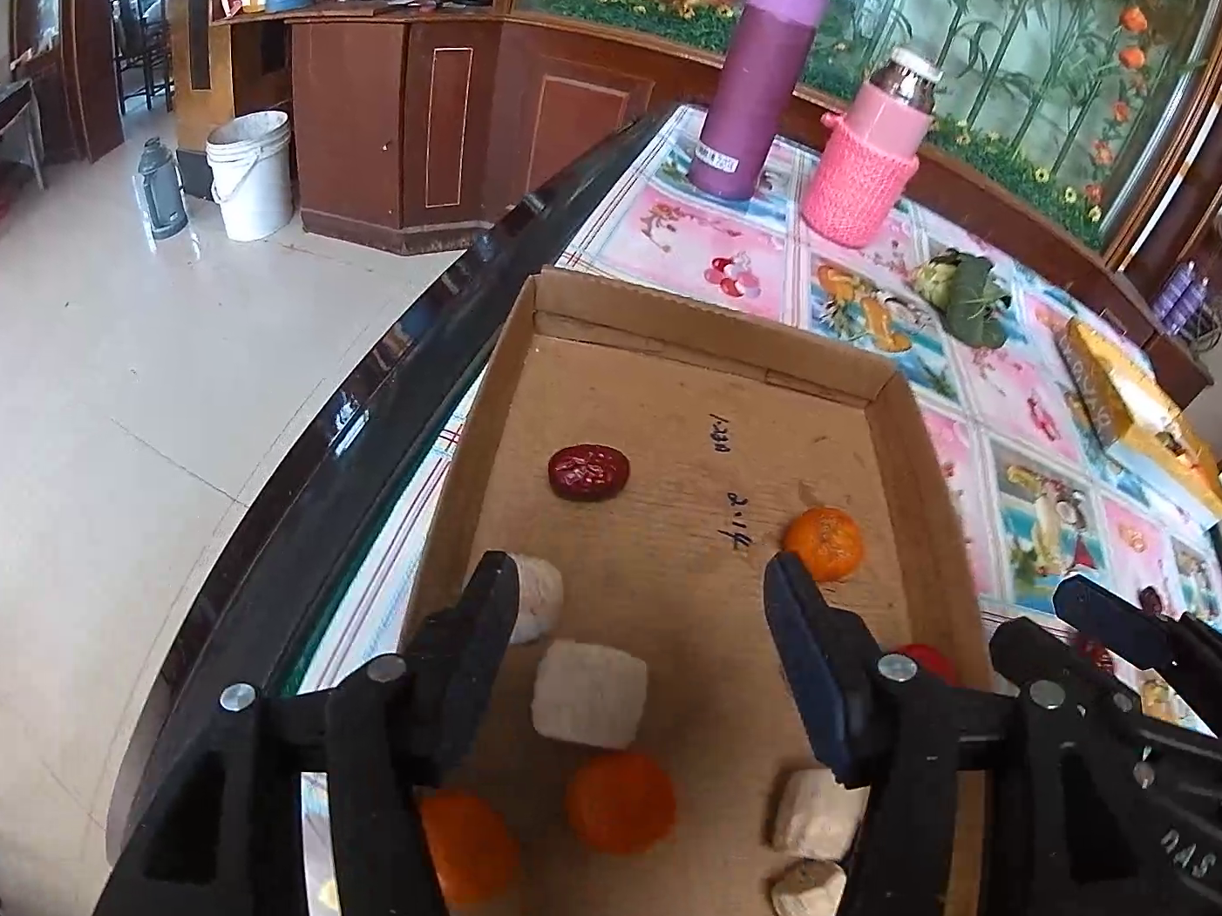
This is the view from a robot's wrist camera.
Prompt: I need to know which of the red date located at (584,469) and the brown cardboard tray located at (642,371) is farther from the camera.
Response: brown cardboard tray

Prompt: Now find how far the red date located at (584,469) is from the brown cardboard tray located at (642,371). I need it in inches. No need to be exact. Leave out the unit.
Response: 3

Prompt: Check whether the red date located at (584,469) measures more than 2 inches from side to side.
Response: No.

